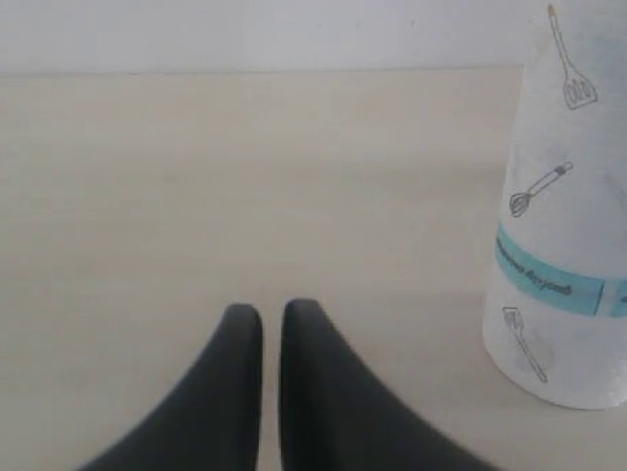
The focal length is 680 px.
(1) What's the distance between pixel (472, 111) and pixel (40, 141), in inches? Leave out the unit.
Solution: 15.0
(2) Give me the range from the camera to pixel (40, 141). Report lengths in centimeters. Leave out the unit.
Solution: 56.6
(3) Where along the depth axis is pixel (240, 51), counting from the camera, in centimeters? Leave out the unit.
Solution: 68.0
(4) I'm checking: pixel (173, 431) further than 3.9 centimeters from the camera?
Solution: Yes.
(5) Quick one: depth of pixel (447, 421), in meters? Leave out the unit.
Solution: 0.338
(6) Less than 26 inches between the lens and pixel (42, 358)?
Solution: Yes.
